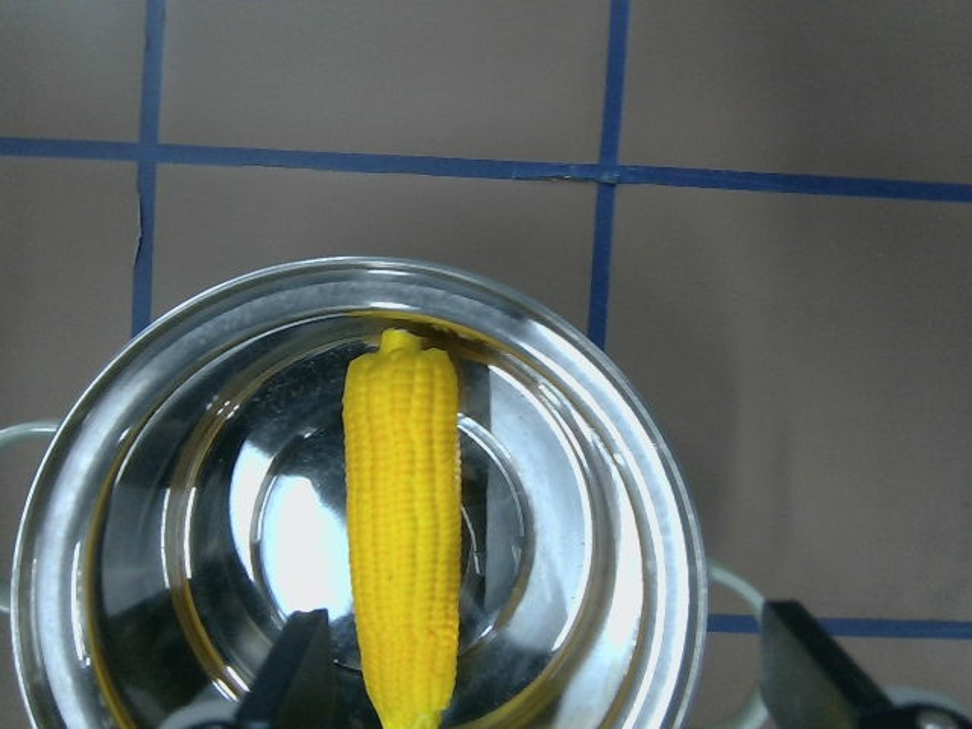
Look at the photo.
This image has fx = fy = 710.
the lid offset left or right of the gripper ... Left: 14.7 cm.
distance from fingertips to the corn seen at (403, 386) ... 13.6 cm.
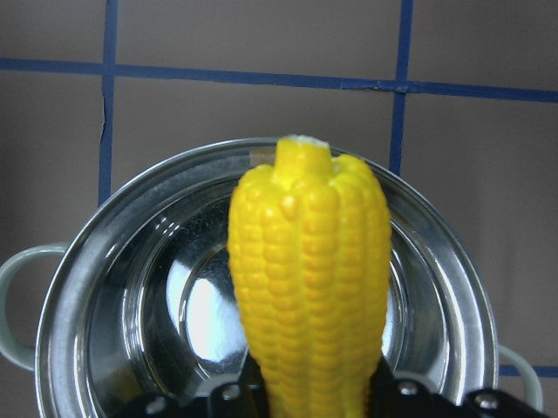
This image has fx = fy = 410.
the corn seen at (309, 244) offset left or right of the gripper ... Left: 0.4 cm.
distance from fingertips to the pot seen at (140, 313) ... 16.1 cm.
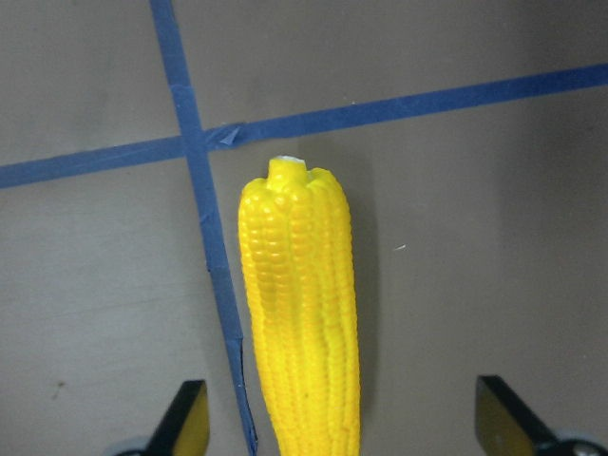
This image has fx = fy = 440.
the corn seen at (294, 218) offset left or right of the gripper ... Left: 1.6 cm.
